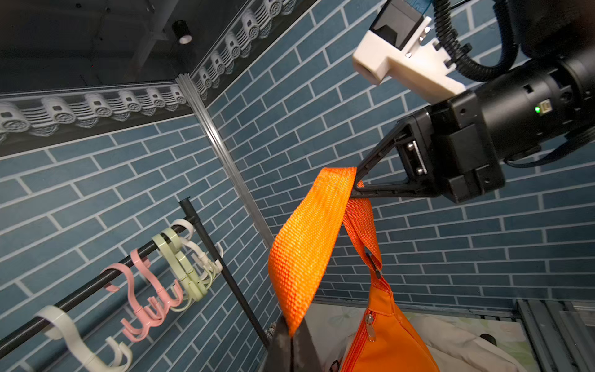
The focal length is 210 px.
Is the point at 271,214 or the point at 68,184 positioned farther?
the point at 271,214

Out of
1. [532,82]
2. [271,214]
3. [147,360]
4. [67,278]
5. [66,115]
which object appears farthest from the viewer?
[271,214]

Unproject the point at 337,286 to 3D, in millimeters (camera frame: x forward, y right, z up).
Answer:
(846, 188, -331)

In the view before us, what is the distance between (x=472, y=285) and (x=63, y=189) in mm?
1064

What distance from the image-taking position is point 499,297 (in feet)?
1.88

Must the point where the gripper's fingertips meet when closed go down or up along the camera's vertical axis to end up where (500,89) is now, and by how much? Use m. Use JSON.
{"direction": "up", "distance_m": 0.130}

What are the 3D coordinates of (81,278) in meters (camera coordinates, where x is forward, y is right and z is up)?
(0.460, -0.465, -0.162)

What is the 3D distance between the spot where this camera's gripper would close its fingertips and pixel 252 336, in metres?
0.83

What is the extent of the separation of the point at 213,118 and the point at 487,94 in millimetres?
757

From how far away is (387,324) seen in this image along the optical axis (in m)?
0.32

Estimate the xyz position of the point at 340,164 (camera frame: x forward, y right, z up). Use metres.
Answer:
(0.610, 0.146, 0.094)

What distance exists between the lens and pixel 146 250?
0.34 metres

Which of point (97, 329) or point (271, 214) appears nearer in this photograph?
point (97, 329)

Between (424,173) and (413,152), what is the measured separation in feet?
0.07

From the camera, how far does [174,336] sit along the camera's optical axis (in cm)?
58.2

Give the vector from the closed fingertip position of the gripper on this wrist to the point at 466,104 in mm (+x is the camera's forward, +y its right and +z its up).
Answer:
(59, 130, 116)

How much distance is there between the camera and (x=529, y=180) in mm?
440

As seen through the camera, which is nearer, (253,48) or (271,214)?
(253,48)

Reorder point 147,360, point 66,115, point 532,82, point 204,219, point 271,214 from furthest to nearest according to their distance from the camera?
1. point 271,214
2. point 204,219
3. point 147,360
4. point 66,115
5. point 532,82

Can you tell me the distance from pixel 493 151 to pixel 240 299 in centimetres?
47.7

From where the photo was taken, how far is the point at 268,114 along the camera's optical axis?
0.65 meters

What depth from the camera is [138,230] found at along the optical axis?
55.8 centimetres

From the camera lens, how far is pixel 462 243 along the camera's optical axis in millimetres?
553

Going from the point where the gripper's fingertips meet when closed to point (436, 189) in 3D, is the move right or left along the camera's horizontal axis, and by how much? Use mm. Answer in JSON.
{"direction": "right", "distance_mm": 127}

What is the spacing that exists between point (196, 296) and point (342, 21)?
0.60m

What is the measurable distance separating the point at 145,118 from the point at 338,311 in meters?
0.88

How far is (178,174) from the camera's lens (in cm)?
66.6
